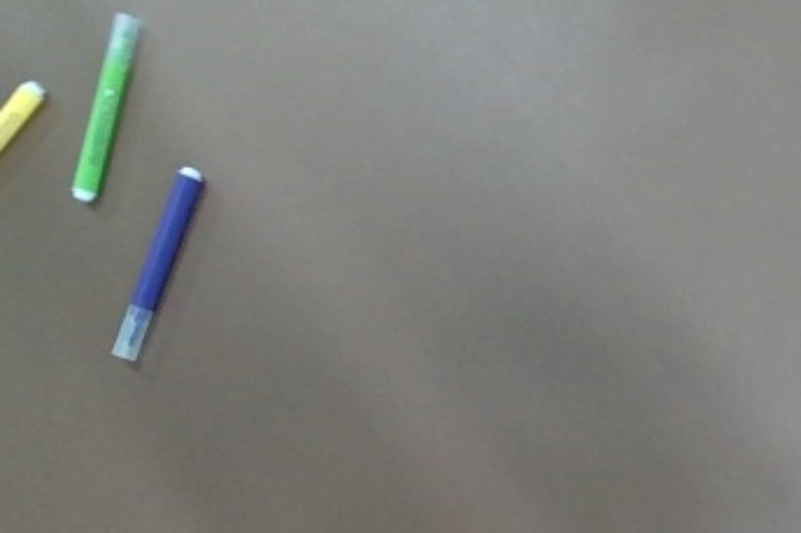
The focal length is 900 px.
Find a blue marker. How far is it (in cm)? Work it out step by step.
Pixel: (187, 182)
Endpoints: (123, 356), (194, 169)
Span in the image = sqrt((194 - 123)**2 + (356 - 169)**2) = 200 px
True span ~ 13.1 cm
Depth = focal length * true span / span in the image = 900 * 13.1 / 200 = 59.0 cm
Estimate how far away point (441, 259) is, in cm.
53.2
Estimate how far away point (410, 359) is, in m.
0.530
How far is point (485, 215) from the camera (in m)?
0.527
